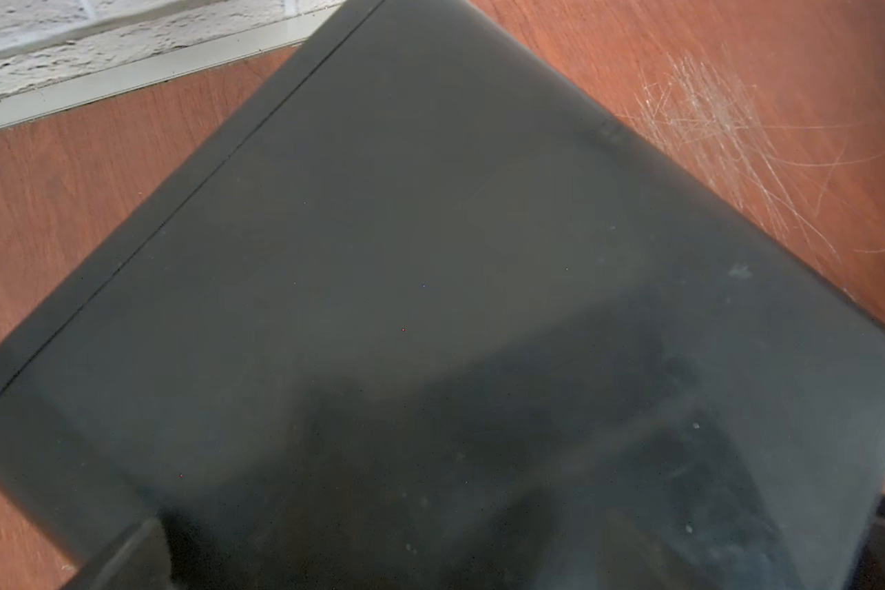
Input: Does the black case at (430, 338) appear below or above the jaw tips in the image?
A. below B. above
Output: B
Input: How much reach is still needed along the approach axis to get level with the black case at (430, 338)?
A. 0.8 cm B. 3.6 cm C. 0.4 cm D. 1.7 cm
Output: B
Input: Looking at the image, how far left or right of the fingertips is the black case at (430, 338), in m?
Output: 0.011 m to the right
